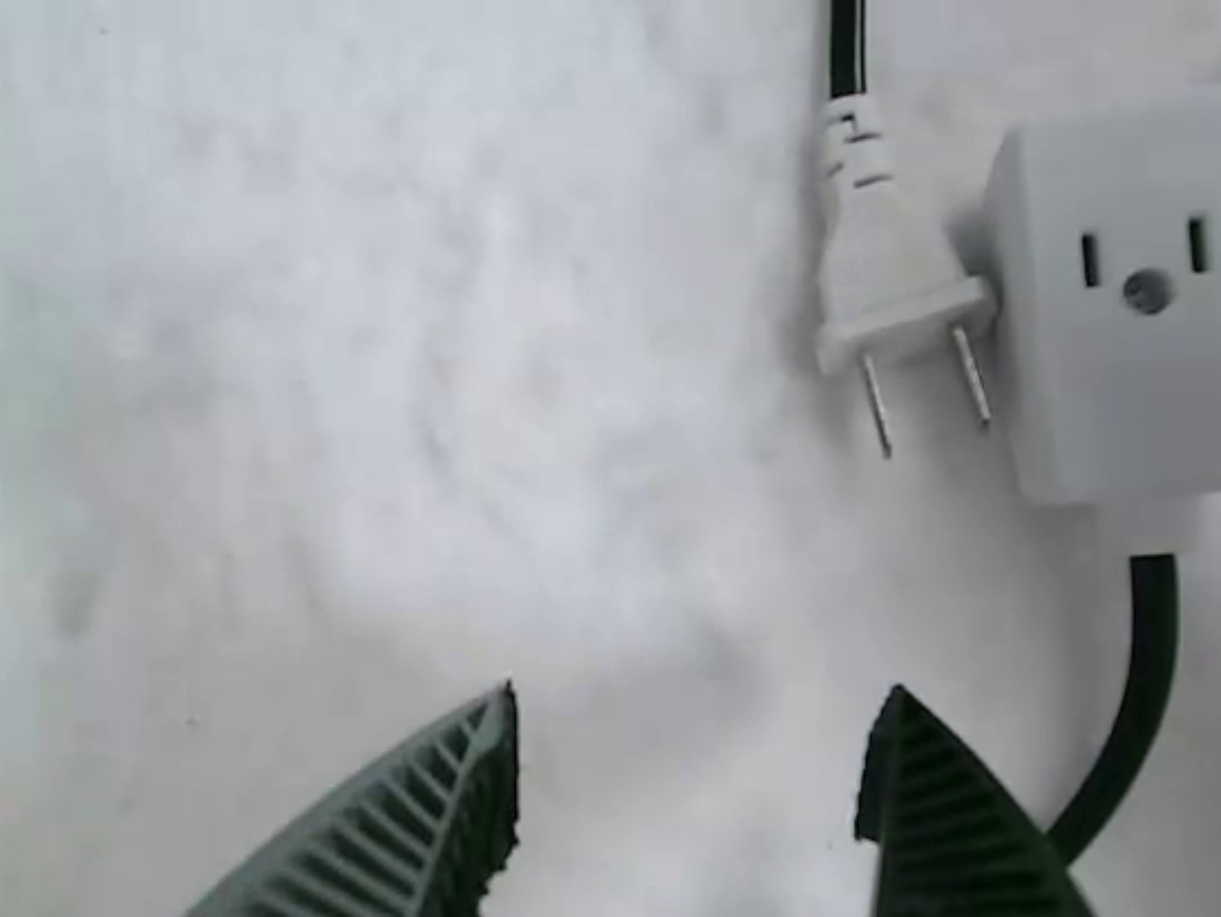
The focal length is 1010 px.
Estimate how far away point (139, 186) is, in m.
0.15
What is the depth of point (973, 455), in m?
0.13
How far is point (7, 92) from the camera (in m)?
0.16
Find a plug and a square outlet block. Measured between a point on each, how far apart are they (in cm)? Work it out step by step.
Plug: pixel (900, 296), depth ≈ 13.3 cm
Square outlet block: pixel (1143, 392), depth ≈ 11.4 cm
Difference across the image ≈ 2.5 cm
Depth difference = 13.3 - 11.4 = 1.9 cm
Distance = √(difference across the image² + depth difference²) = √(2.5² + 1.9²) = 3.1 cm
